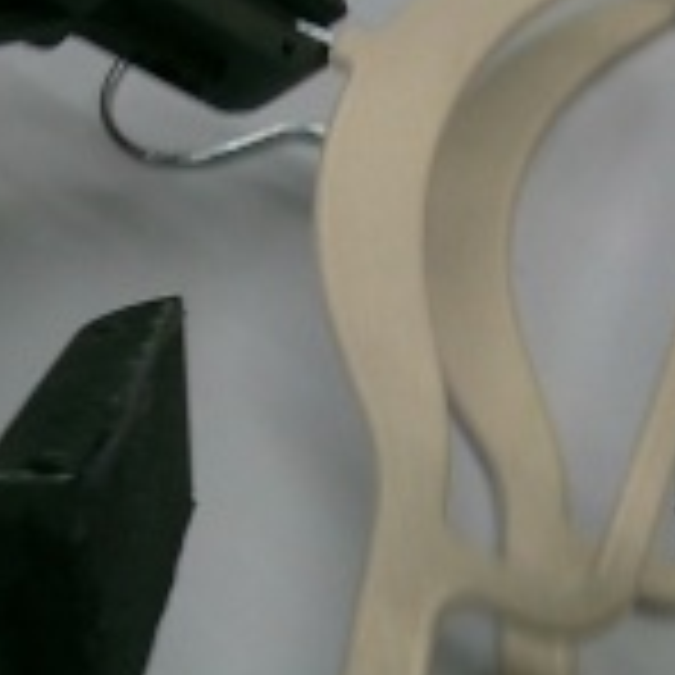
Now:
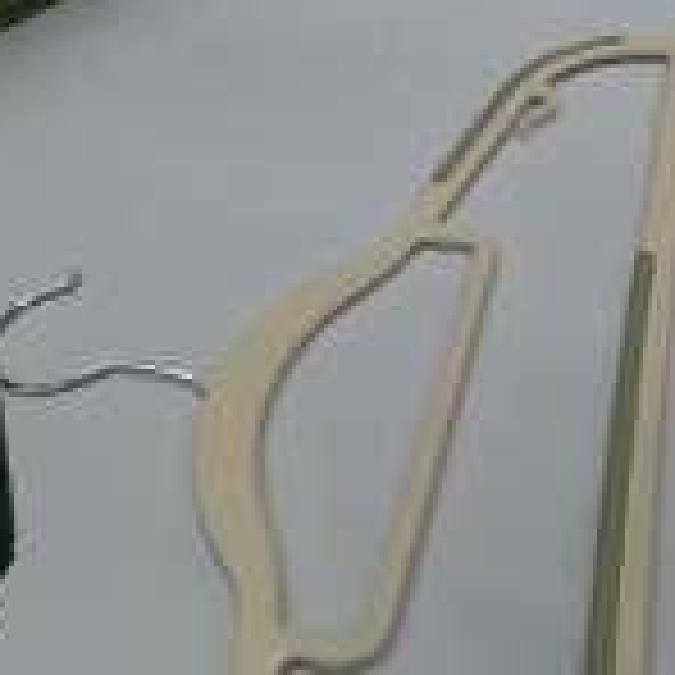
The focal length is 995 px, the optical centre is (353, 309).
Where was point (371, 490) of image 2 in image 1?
[673, 347]
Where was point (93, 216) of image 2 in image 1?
out of view
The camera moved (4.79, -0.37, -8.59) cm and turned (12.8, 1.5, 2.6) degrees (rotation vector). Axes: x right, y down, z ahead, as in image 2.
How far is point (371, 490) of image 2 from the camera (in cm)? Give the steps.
Match in image 1: (673, 347)
Lens distortion: small
With the camera's turn undone = (673, 347) rotated by (-12.8, -1.5, -2.6) degrees = (661, 559)
Parallax in x = 661 - 371 = 290 px
Pixels from centre = 661 - 353 = 308 px
Depth = (focal length × move right - pixels from centre × move ahead) / parallax = (995 × 4.79 - 308 × (-8.59)) / 290 = (4766.05 - (-2645.72)) / 290 = 7411.77 / 290 = 25.6 cm
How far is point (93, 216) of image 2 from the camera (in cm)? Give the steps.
Match in image 1: out of view, so can't triangulate
Depth by eye ≈ 35.8 cm
